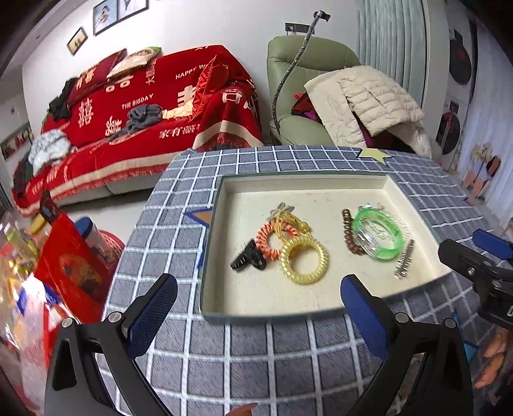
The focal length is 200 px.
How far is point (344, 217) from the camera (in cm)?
22.6
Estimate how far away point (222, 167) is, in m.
0.38
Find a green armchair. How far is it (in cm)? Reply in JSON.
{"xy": [324, 55], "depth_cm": 92.5}
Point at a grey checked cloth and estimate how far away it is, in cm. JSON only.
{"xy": [308, 367], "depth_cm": 13.5}
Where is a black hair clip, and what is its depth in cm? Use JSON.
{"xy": [252, 256], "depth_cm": 20.6}
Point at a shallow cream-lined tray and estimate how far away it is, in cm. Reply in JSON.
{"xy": [252, 293], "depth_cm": 19.1}
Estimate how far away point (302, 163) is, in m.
0.38
